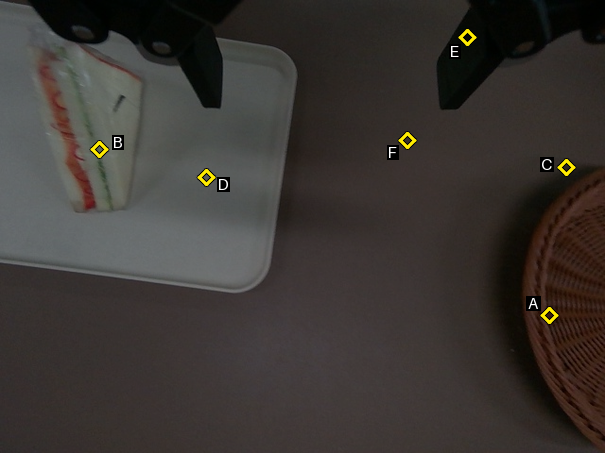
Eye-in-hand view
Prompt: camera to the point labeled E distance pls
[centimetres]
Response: 12.2 cm.

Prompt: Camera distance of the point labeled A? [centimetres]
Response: Roughly 36.4 cm.

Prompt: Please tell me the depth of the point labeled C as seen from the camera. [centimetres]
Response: Depth: 41.3 cm.

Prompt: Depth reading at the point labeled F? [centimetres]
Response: Estimated at 40.3 cm.

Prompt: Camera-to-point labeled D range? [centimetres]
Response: Its depth is about 37.1 cm.

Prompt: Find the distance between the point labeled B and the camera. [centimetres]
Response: About 33.1 cm.

